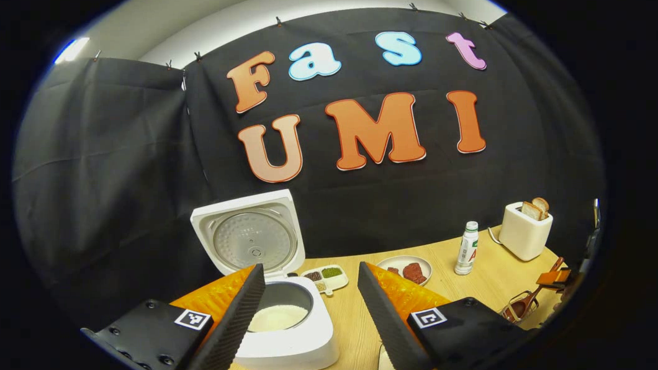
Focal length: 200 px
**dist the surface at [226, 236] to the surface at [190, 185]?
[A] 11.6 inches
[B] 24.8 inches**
[B] 24.8 inches

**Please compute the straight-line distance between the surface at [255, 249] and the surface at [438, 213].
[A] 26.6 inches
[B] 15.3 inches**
[A] 26.6 inches

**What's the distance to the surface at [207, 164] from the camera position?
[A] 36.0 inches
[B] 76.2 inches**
[A] 36.0 inches

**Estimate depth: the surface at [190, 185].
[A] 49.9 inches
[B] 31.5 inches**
[B] 31.5 inches

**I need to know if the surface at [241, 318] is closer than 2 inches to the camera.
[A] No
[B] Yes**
[A] No

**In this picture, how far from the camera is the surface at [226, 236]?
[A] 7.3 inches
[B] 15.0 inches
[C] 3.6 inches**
[B] 15.0 inches

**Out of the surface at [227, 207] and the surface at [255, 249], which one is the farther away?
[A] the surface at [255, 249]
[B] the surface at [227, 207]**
[A] the surface at [255, 249]

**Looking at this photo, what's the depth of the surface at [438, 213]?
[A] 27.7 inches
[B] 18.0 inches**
[A] 27.7 inches

